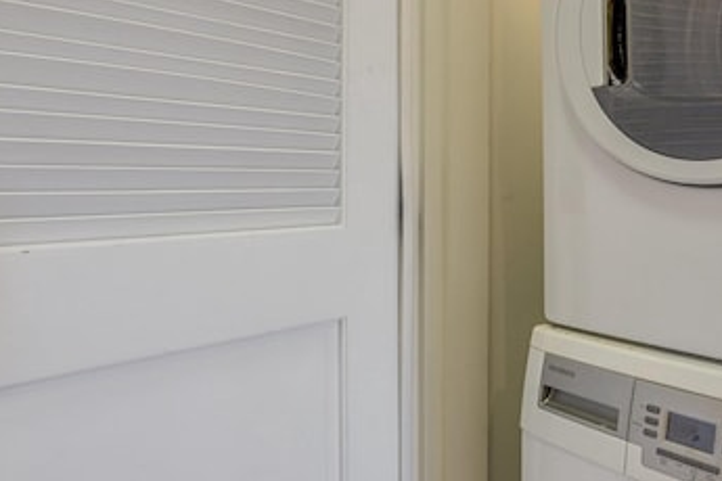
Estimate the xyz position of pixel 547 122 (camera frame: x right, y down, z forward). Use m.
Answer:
(0.31, -0.20, 0.96)

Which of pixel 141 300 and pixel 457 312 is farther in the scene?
pixel 457 312

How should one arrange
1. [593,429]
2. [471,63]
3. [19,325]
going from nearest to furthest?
[19,325] < [593,429] < [471,63]

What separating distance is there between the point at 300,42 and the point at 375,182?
271 millimetres

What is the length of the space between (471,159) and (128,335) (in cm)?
64

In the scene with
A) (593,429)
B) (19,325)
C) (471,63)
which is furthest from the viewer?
(471,63)

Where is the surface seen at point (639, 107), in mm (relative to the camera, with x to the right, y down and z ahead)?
(404, -193, 823)

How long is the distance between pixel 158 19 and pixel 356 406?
0.68 m

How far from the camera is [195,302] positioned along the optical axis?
2.79 ft

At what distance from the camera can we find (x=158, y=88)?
31.9 inches

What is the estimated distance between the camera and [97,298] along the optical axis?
770 millimetres

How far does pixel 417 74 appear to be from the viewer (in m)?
1.06

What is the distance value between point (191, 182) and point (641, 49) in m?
0.67

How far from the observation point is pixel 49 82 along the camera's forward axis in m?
0.73

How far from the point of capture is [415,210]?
1.10m

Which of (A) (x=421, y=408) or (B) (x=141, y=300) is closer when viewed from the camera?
(B) (x=141, y=300)

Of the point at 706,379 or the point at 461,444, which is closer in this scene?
the point at 706,379

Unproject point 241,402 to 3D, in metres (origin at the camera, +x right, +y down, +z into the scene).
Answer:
(-0.17, 0.23, 0.94)

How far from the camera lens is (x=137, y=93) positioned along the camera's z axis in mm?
793

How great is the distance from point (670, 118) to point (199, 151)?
0.66m

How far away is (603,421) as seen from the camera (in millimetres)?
859

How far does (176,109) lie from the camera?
32.7 inches

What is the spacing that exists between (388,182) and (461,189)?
137mm
